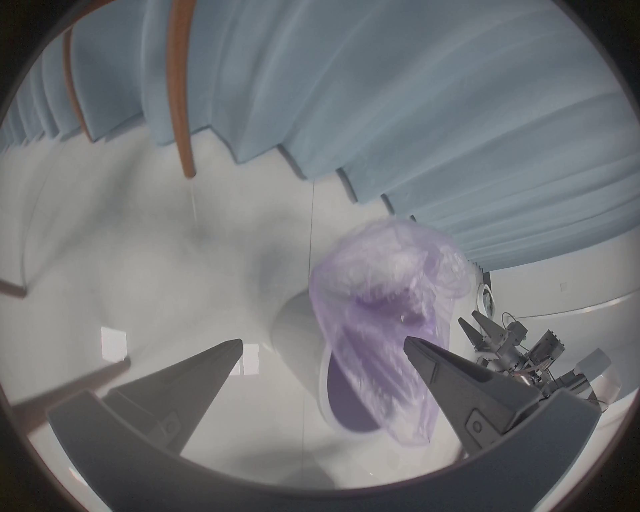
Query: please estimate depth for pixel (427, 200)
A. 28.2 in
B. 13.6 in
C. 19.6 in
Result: C
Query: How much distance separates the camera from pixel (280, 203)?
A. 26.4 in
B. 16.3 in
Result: B
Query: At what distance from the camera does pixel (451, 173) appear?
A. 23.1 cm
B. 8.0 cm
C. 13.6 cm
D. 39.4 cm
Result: D
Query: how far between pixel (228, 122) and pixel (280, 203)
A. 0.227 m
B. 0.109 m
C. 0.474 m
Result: A
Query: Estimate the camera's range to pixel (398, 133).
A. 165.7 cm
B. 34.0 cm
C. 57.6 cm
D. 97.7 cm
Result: B
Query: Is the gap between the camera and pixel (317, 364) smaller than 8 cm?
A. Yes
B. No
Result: B
